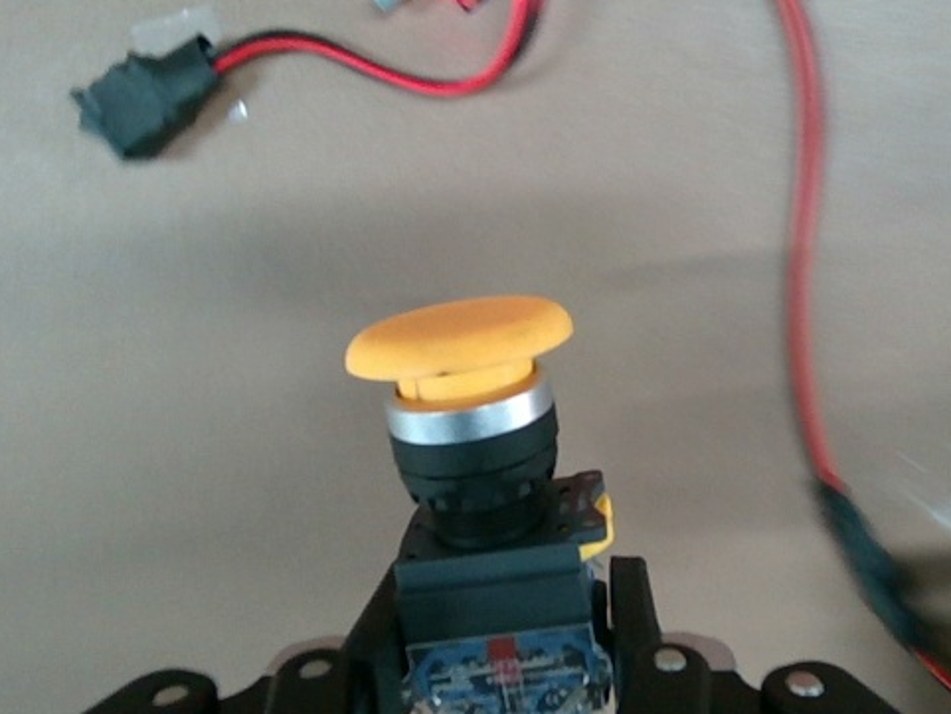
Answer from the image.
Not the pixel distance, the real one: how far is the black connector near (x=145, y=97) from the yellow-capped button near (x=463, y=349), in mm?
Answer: 127 mm
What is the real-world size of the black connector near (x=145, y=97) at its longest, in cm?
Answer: 3.5 cm
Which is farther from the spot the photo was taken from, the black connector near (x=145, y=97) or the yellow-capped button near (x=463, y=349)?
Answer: the black connector
